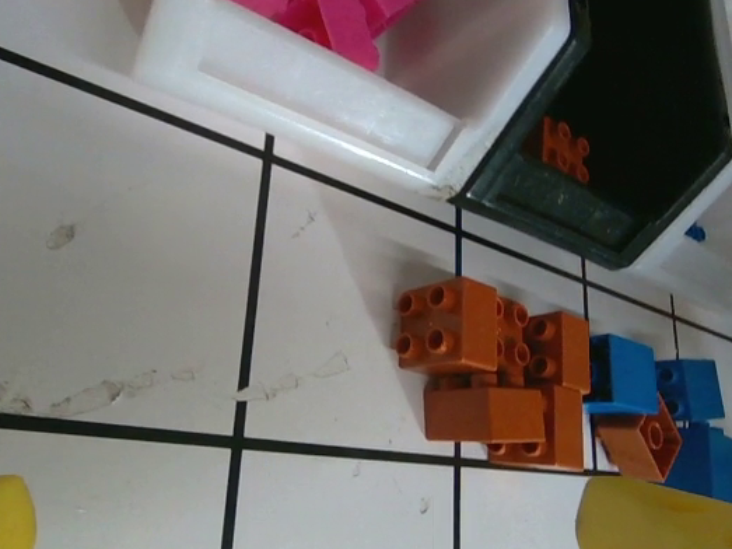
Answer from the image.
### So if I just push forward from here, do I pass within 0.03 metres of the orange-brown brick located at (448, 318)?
nope

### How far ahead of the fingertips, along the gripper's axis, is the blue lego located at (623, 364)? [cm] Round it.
14 centimetres

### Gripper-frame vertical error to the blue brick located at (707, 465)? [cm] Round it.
12 centimetres down

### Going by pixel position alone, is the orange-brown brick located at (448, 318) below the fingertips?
nope

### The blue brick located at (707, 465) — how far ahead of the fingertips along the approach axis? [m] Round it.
0.14 metres

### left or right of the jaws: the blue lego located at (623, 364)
right

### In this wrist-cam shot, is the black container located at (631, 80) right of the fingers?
yep

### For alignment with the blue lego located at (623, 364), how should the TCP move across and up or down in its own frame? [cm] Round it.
15 centimetres right; 6 centimetres down

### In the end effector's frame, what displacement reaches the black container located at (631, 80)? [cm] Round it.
16 centimetres right; 5 centimetres up; 23 centimetres forward

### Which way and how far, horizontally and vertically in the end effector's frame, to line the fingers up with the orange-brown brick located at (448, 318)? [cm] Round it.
5 centimetres right; 2 centimetres down

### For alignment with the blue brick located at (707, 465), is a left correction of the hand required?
nope

